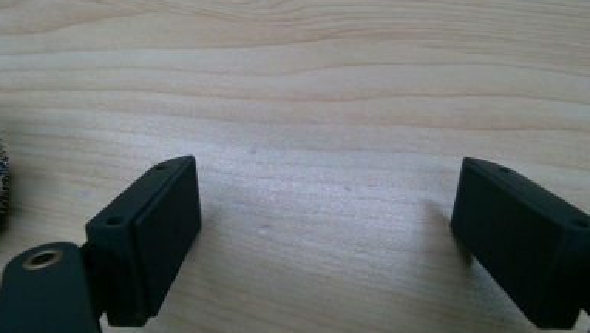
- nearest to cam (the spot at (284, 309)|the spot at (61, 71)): The spot at (284, 309)
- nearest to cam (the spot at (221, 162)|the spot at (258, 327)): The spot at (258, 327)
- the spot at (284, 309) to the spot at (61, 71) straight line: 12.4 centimeters
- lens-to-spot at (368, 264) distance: 9.7 centimeters
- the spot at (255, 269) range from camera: 9.6 centimeters
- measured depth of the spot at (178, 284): 9.4 centimeters
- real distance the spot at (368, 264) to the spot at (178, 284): 5.4 centimeters
